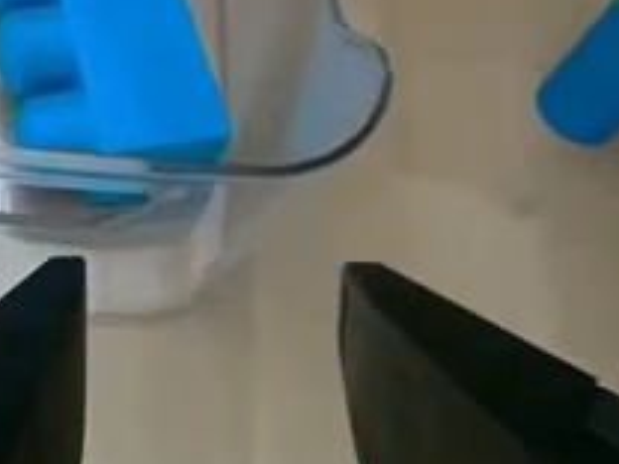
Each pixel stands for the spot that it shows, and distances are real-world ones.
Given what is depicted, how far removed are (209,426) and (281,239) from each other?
0.210 feet

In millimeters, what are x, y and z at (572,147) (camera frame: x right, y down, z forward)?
(88, -30, 356)

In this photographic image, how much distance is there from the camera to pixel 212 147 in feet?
0.895

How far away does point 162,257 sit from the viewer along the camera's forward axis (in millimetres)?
288

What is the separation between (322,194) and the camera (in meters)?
0.316

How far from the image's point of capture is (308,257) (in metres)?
0.304

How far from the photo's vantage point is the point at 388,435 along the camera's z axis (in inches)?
3.74

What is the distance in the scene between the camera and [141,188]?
0.186m

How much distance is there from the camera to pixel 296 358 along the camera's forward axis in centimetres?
28.8

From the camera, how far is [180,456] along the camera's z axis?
0.264 m

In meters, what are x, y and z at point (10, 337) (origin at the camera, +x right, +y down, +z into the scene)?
(-0.026, 0.009, 0.080)

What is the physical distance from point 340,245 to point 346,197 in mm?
18

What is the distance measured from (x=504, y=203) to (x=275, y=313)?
3.57 inches

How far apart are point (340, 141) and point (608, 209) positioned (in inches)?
6.93

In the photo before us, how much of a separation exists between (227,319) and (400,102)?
4.15 inches

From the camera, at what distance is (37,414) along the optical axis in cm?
7.1

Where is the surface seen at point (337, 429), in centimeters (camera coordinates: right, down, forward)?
(0.6, 5.5, 28.2)

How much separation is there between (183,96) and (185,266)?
0.052 m
